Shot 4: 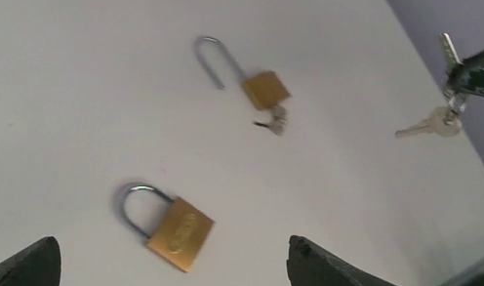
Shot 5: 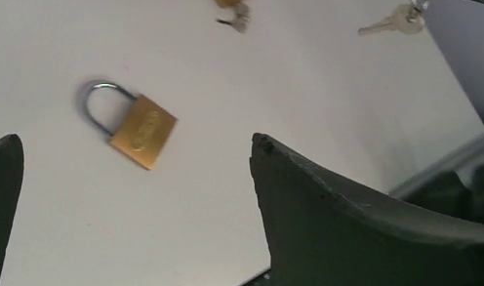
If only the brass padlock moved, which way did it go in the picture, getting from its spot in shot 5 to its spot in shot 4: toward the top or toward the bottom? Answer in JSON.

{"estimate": "toward the bottom"}

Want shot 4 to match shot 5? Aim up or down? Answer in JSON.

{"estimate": "down"}

